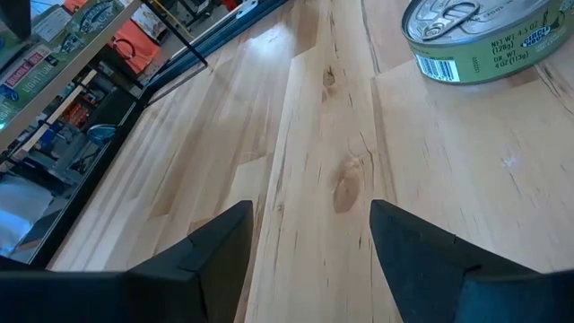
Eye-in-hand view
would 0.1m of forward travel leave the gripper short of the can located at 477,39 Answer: no
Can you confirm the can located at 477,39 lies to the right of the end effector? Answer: yes
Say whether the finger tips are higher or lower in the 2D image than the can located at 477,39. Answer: lower
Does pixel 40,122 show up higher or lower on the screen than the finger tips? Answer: higher
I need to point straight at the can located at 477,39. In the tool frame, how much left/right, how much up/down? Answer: right: 0.086m / up: 0.065m
